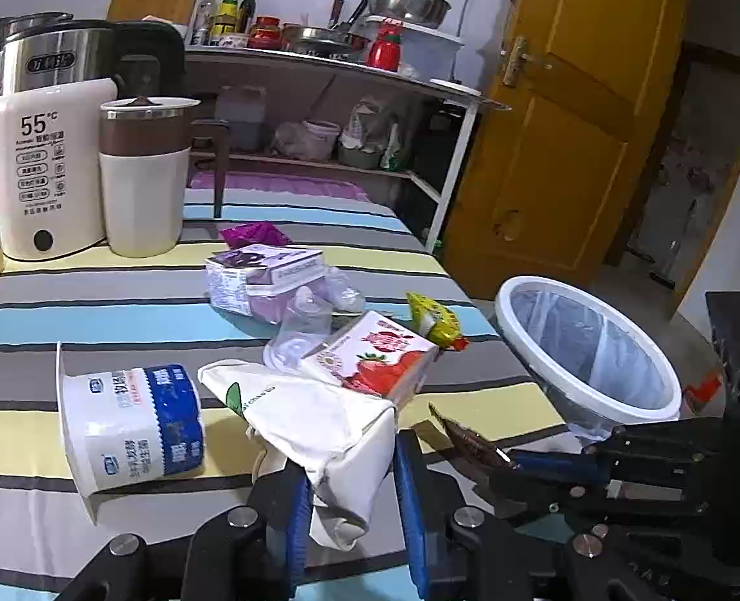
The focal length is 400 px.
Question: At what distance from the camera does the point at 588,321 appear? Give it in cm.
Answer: about 47.3 cm

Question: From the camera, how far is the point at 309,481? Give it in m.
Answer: about 0.096 m

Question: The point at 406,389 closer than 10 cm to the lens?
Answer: no

